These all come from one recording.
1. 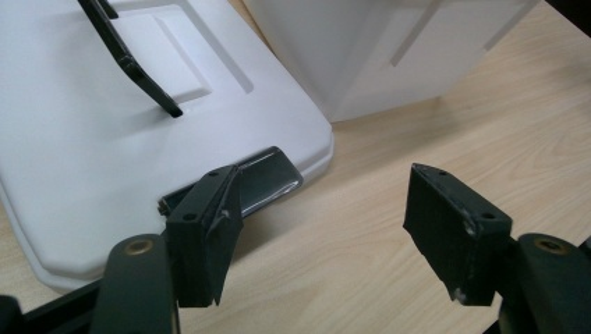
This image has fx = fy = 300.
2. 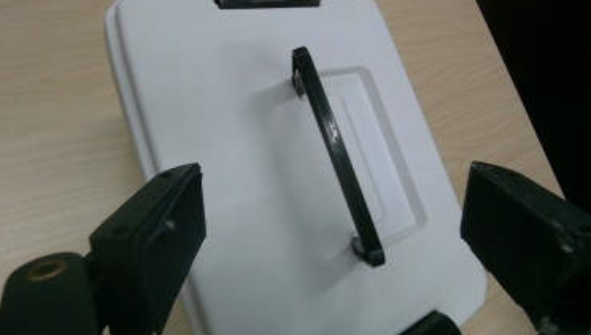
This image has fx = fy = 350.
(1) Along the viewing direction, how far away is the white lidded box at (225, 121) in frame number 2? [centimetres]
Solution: approximately 17.4 centimeters
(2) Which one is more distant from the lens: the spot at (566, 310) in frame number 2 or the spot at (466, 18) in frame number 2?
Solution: the spot at (466, 18) in frame number 2
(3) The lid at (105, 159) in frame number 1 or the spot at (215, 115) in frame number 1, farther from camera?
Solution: the spot at (215, 115) in frame number 1
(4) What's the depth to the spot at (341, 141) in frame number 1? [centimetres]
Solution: approximately 23.9 centimeters
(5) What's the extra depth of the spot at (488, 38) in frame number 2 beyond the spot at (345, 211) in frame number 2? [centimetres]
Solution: approximately 36.5 centimeters
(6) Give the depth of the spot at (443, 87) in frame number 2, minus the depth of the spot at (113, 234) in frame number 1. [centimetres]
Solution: 33.8 centimeters
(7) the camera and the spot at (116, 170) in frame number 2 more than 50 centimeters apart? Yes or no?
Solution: no
